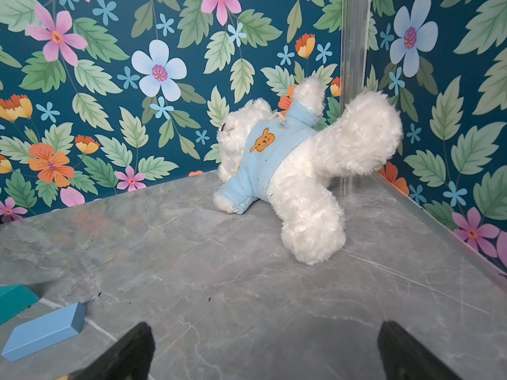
What's the actual width across the light blue block seen at <56, 326> in mm?

My estimate is 32 millimetres.

